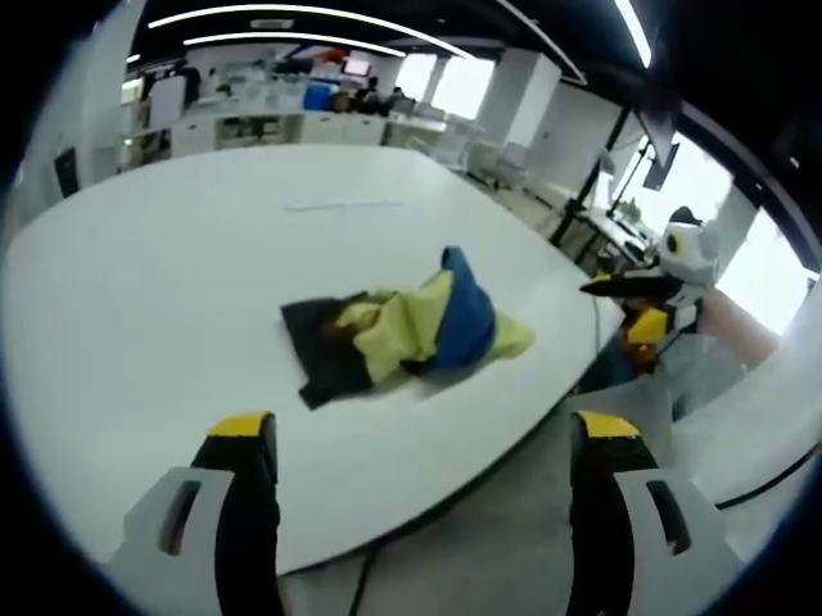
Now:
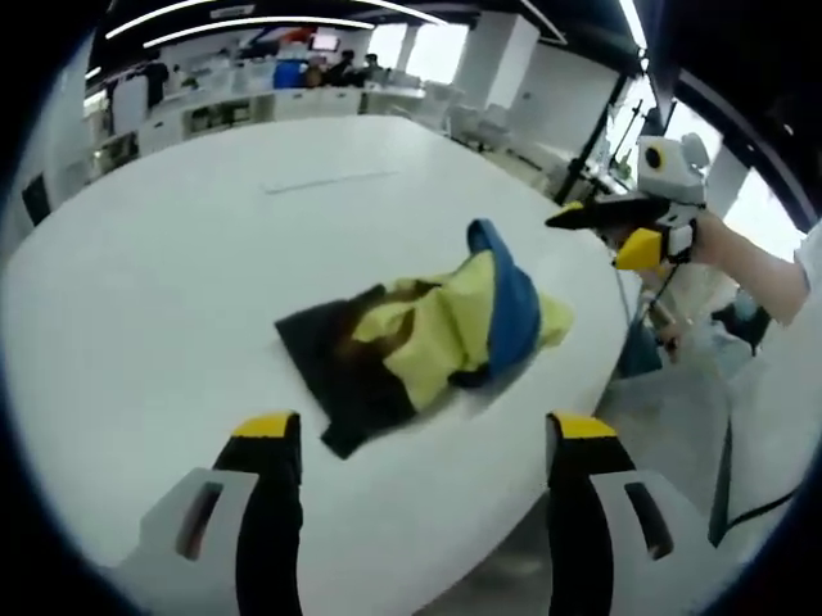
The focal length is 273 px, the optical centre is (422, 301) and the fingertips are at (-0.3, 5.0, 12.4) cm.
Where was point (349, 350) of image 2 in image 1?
[331, 329]
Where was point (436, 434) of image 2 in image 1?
[388, 406]
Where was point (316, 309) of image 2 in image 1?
[312, 300]
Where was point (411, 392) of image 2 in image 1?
[370, 366]
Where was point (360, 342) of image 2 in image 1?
[339, 326]
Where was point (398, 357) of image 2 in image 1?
[363, 338]
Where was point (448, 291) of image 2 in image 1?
[408, 296]
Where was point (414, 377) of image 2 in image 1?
[373, 356]
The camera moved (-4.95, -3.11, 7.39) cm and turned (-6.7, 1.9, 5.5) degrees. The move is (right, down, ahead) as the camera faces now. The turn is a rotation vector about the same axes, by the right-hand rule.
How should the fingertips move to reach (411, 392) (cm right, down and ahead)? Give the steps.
Same point in image 1: (370, 366)
Lens distortion: small
With the camera's turn undone = (370, 366) rotated by (6.7, -1.9, -5.5) degrees = (367, 338)
Disparity in y = 338 - 392 = -54 px
Pixels from centre = 338 - 301 = 37 px
Depth = (focal length × move down - pixels from centre × move ahead) / disparity = (273 × (-3.11) - 37 × 7.39) / (-54) = (-849.03 - 273.43) / (-54) = -1122.46 / (-54) = 20.8 cm
Right of the camera ≈ -0.8 cm
Down from the camera ≈ 7.2 cm
Offset = (right, down, depth) - fingertips = (-0.8, 7.2, 20.8) - (-0.3, 5.0, 12.4) = (-0.5, 2.2, 8.4) cm
If I closed now, would that point be between the fingertips? no
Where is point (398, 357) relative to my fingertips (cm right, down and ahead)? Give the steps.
Same point in image 1: (363, 338)
Lens distortion: small
With the camera's turn undone = (363, 338) rotated by (6.7, -1.9, -5.5) degrees = (356, 312)
Disparity in y = 312 - 357 = -45 px
Pixels from centre = 312 - 301 = 11 px
Depth = (focal length × move down - pixels from centre × move ahead) / disparity = (273 × (-3.11) - 11 × 7.39) / (-45) = (-849.03 - 81.29) / (-45) = -930.32 / (-45) = 20.7 cm
Right of the camera = (x - centre x) × depth / focal length = (398 - 422) × 20.7 / 273 = -1.8 cm
Down from the camera = (y - centre y) × depth / focal length = (357 - 301) × 20.7 / 273 = 4.2 cm
Offset = (right, down, depth) - fingertips = (-1.8, 4.2, 20.7) - (-0.3, 5.0, 12.4) = (-1.5, -0.8, 8.3) cm
If I closed now, would that point be between the fingertips? no
